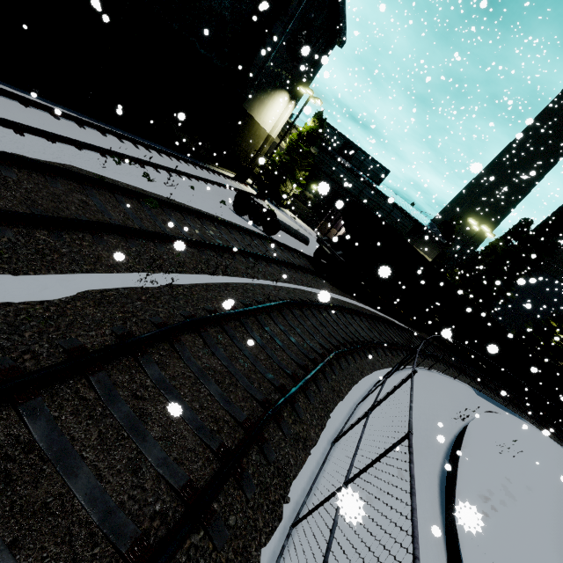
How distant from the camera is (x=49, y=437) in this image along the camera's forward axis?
269cm

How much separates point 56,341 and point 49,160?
5910 mm

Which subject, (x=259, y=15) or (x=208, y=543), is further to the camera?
(x=259, y=15)

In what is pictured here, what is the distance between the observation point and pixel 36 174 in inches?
237

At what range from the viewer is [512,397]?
82.9ft

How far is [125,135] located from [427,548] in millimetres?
17657

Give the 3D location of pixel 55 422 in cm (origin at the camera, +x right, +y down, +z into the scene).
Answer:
(-225, 141, 281)

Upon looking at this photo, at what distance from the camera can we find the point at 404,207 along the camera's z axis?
1259 inches

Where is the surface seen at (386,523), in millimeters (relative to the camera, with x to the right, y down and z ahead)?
(1740, 4012, 4660)

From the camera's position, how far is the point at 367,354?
10203mm

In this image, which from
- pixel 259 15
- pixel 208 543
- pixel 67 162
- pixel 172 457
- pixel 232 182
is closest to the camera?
pixel 208 543

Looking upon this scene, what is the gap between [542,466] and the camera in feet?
43.8

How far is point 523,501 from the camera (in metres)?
8.59

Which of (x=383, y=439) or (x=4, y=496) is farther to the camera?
(x=383, y=439)

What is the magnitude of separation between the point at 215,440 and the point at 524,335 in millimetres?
40242

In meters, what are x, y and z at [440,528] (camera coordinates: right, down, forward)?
(3.19, 4.96, 5.66)

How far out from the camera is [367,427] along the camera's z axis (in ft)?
21.8

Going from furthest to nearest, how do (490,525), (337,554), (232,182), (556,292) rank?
1. (556,292)
2. (232,182)
3. (490,525)
4. (337,554)

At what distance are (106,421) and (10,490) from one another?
2.91ft

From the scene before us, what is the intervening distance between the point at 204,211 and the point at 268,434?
383 inches

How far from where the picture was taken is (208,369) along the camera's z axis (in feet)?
15.5

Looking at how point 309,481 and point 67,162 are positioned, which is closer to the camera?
point 309,481

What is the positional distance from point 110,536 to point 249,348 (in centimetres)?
371
